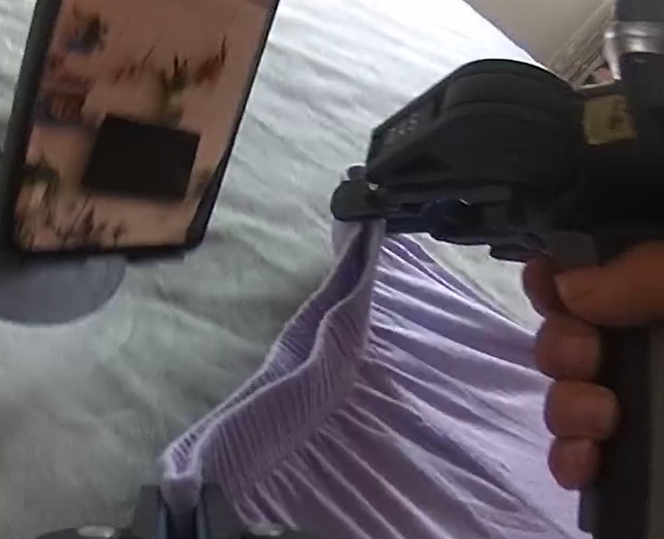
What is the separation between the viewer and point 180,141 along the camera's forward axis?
0.20 m

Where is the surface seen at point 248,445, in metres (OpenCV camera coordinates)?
(-0.024, 0.052, 0.194)

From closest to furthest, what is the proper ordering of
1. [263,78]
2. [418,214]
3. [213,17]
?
1. [213,17]
2. [418,214]
3. [263,78]

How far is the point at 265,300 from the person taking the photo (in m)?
0.28

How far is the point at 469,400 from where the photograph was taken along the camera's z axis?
1.046ft

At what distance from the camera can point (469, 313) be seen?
1.232ft

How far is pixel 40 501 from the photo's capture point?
0.531ft

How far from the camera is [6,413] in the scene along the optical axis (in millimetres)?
174

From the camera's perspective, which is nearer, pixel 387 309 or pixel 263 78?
pixel 387 309

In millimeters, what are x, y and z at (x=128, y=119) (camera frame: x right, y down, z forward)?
(-55, -42, 177)

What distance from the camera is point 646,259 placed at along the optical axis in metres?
0.16

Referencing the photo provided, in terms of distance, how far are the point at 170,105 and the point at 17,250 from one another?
60 mm

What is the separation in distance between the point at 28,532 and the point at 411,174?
0.16 meters

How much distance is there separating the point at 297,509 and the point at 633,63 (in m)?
0.16

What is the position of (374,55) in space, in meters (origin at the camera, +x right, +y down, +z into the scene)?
(0.048, -0.212, 0.647)

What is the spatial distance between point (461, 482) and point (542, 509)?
5.3 cm

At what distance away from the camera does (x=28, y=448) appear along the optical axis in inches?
6.73

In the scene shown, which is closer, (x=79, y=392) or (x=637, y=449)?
(x=637, y=449)

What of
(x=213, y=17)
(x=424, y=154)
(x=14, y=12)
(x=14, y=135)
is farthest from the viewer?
(x=14, y=12)

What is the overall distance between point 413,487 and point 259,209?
15.2 cm

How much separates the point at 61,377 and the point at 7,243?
0.175 ft

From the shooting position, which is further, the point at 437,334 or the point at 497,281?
the point at 497,281

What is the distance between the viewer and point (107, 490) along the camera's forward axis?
17.8 centimetres
